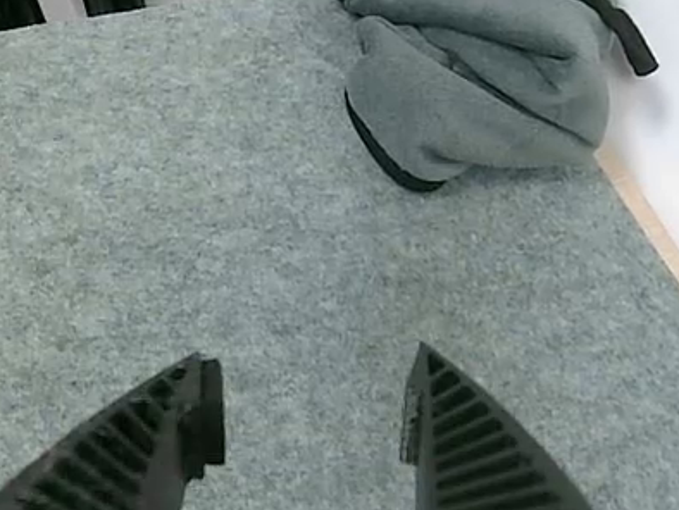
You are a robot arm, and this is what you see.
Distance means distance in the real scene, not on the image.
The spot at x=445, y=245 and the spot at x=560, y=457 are 0.10 meters apart.
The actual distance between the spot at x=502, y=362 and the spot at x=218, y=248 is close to 0.14 meters.
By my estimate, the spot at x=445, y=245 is 0.37 meters from the camera.
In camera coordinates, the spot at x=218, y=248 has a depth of 0.35 meters.
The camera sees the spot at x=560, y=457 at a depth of 0.34 meters.
